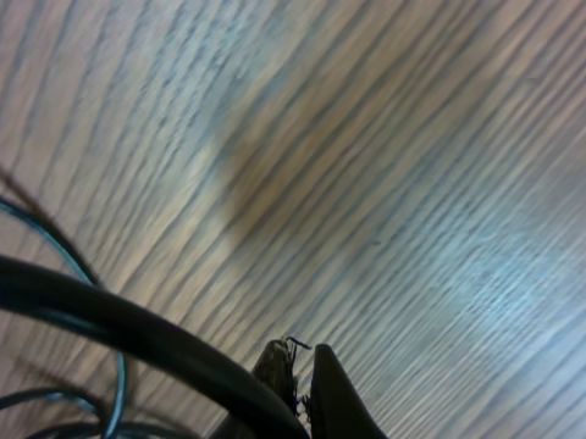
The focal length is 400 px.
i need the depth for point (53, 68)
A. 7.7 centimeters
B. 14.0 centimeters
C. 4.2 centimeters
B

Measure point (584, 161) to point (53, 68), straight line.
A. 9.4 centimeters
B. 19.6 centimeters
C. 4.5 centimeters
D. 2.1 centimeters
B

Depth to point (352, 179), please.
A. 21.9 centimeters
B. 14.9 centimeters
B

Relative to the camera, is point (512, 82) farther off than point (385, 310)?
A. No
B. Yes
A

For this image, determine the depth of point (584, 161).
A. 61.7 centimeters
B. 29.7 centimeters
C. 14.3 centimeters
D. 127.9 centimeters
C

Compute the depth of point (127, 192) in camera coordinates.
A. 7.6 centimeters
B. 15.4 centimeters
B

